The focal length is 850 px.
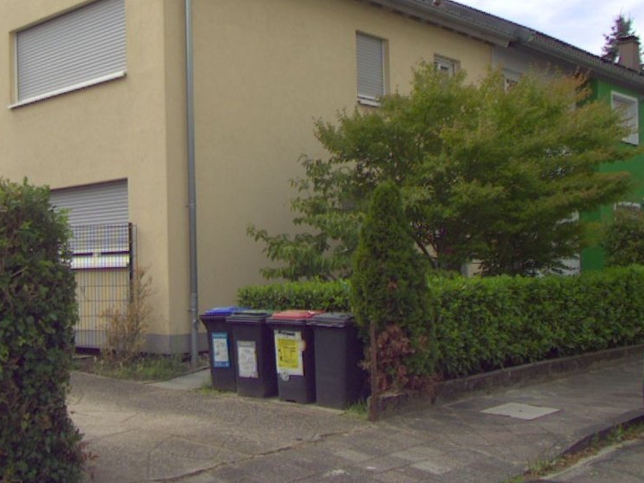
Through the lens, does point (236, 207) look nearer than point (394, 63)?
Yes

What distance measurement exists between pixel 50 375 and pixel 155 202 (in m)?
2.77

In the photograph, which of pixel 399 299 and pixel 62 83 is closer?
pixel 399 299

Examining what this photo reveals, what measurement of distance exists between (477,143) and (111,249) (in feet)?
16.3

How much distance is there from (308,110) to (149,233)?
12.2ft

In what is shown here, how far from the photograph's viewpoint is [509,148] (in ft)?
37.7

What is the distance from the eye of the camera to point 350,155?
1250 centimetres

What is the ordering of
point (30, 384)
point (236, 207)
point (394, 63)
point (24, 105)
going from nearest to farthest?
point (30, 384) → point (236, 207) → point (24, 105) → point (394, 63)

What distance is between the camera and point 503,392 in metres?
9.79

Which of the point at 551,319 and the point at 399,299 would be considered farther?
the point at 551,319

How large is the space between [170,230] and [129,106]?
187cm

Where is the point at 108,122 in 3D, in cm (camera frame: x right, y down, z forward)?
(-307, -167, 1203)

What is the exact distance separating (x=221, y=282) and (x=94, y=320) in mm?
1990

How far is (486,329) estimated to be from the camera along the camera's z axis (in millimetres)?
10032

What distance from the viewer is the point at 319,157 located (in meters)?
14.1

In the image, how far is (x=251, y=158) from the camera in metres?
12.7

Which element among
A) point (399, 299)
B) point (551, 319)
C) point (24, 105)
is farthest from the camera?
point (24, 105)

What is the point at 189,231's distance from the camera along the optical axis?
11.6 m

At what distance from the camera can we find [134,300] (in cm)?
1121

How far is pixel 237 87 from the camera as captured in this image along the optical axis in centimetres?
1250

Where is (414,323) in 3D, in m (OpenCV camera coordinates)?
(0.84, 0.75, 8.56)

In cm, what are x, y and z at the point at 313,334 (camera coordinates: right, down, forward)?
(-11, 92, 896)

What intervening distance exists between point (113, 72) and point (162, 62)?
0.97m
